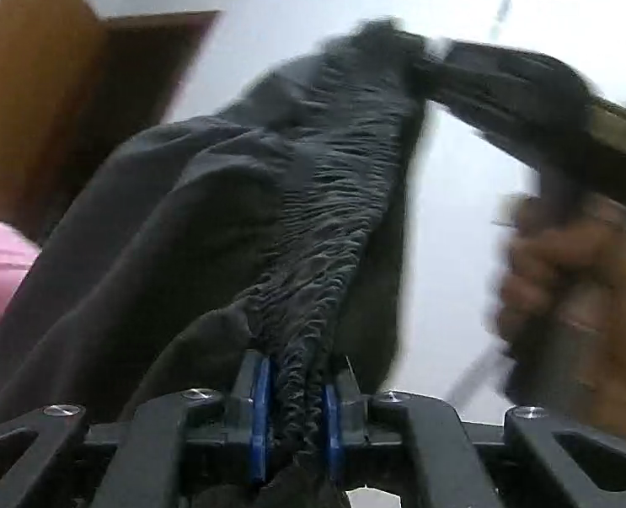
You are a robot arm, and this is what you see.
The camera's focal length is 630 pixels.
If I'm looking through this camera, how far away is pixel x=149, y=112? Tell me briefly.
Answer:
2.5 meters or so.
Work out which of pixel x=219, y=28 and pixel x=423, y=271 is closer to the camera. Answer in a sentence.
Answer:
The nearer one is pixel x=423, y=271.
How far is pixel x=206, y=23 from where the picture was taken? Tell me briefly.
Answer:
Roughly 2.5 meters from the viewpoint.
